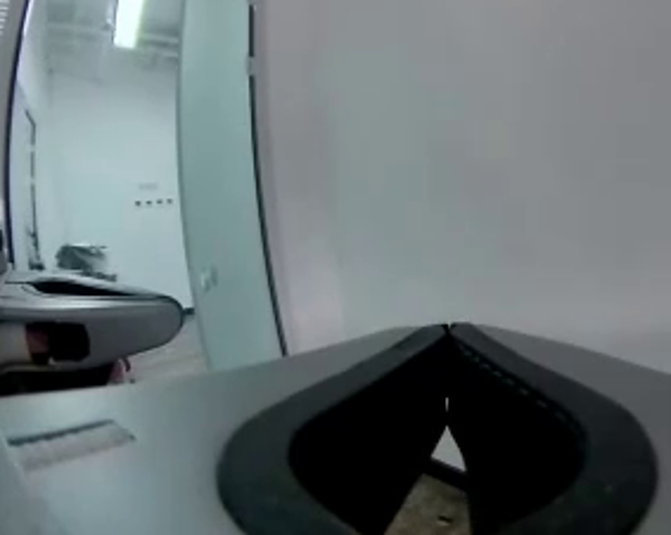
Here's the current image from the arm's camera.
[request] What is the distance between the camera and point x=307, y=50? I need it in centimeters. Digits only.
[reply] 135.7
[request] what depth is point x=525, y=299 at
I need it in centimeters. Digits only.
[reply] 80.8
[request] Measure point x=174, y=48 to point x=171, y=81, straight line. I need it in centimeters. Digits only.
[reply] 40.2
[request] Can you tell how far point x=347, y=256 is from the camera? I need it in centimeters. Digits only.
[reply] 139.0
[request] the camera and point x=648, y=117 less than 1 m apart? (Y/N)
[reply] Y.
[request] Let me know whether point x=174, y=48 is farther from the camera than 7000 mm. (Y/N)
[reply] N.
